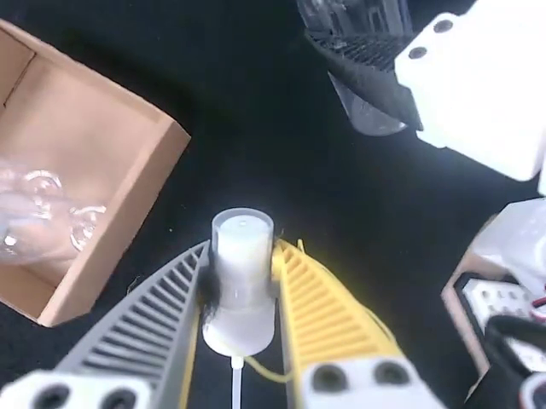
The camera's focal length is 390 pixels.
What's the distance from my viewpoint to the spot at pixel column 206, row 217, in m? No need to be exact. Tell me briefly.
Around 0.30 m.
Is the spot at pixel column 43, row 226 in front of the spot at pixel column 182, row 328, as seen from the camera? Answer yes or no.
No
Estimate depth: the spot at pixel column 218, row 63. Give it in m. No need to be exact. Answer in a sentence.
It's 0.32 m away.
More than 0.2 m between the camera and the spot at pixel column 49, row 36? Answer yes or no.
Yes
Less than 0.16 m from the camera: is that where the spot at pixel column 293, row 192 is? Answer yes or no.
No
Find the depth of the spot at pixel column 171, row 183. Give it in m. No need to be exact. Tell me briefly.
0.31 m, roughly.
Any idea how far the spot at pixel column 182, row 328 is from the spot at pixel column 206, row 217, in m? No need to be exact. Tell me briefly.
~0.21 m
